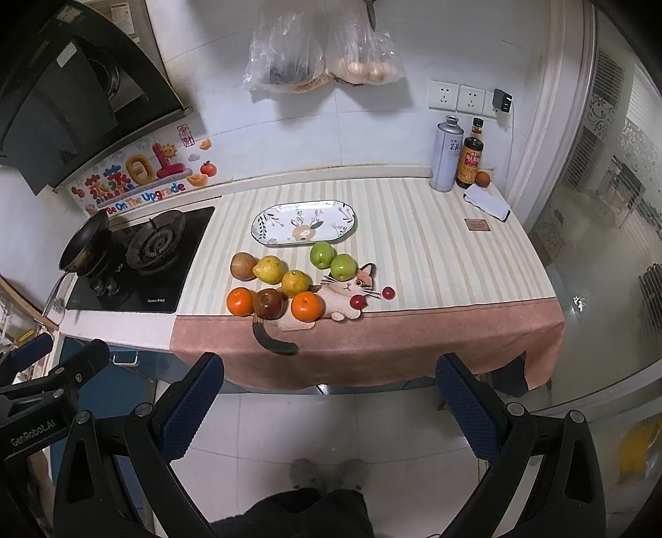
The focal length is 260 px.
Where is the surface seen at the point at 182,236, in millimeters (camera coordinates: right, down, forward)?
(-483, -148, 733)

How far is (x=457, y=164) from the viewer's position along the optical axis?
0.650 metres

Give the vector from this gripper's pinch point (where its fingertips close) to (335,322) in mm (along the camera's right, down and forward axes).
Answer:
(12, 48, 394)

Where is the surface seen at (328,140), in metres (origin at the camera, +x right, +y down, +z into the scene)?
(-0.003, -0.427, 0.692)

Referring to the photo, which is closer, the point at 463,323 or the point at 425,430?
the point at 463,323

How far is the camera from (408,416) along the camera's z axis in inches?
41.79

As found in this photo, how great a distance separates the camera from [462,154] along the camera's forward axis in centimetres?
65.0

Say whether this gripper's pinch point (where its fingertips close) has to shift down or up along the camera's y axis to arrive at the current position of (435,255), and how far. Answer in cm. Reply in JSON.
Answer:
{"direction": "up", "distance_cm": 10.0}

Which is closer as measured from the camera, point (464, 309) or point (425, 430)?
point (464, 309)

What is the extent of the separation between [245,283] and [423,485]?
116.1 cm

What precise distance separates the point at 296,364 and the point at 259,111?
0.680 metres

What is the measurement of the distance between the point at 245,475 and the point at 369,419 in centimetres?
69.1

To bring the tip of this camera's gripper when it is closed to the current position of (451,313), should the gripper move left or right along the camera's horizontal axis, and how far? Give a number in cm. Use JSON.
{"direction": "right", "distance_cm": 26.0}

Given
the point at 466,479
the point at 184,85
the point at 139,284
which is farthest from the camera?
the point at 466,479

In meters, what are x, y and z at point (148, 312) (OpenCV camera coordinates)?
(-0.504, 0.087, 0.580)

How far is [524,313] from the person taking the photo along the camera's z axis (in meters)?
0.474

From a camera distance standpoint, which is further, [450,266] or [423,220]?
[423,220]

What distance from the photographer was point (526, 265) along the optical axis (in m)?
0.545

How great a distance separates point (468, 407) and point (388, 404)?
46.73 inches

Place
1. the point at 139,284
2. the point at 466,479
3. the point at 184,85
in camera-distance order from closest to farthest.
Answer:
the point at 184,85, the point at 139,284, the point at 466,479

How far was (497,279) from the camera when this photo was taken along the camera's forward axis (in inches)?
21.05

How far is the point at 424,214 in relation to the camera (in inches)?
26.65

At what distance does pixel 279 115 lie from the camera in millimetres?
613

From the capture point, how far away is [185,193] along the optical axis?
0.814 meters

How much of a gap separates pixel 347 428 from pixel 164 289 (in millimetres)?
974

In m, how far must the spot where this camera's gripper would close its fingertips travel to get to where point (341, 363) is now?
0.410

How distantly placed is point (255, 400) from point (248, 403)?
0.044 metres
